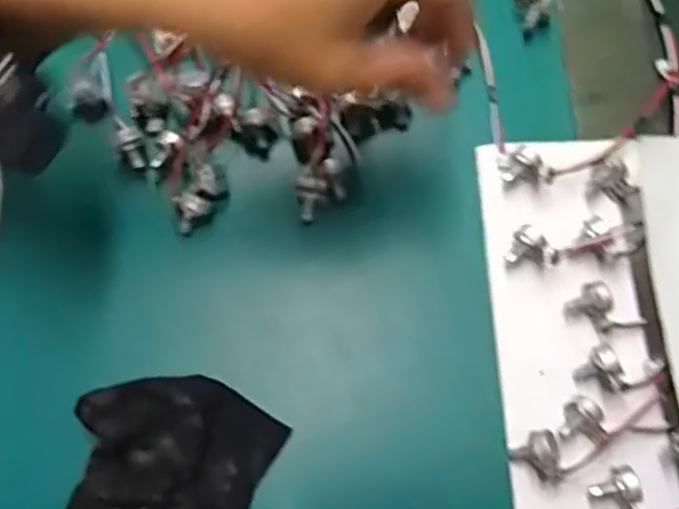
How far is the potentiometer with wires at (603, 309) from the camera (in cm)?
33.2
